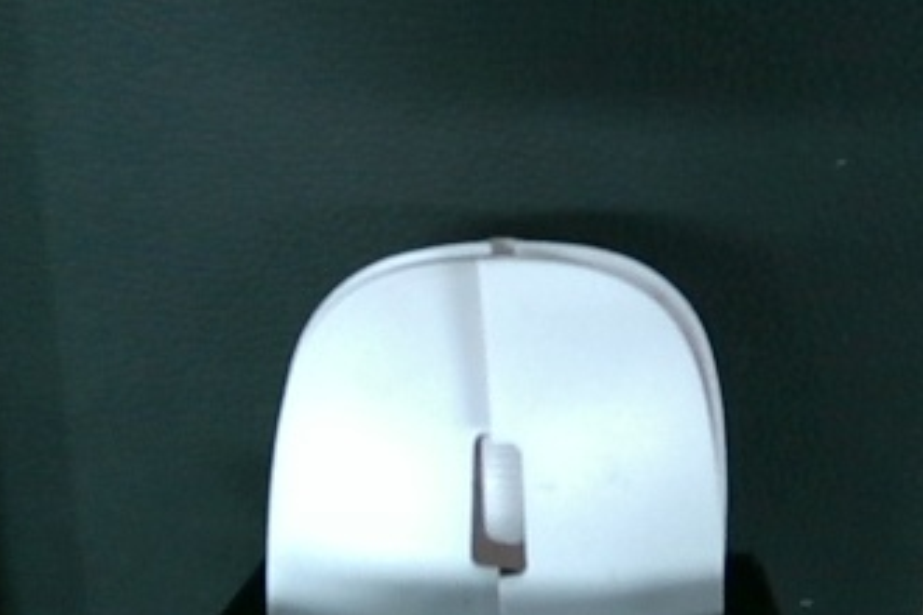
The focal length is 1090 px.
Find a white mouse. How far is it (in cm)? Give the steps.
Position in the image: (496, 563)
Endpoints: (267, 566), (723, 566)
Span in the image = 723 - 267 = 456 px
Actual span ~ 5.6 cm
Depth = focal length * actual span / span in the image = 1090 * 5.6 / 456 = 13.4 cm
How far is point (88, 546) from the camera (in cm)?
17.5
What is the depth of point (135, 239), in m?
0.16
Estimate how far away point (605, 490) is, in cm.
13.1
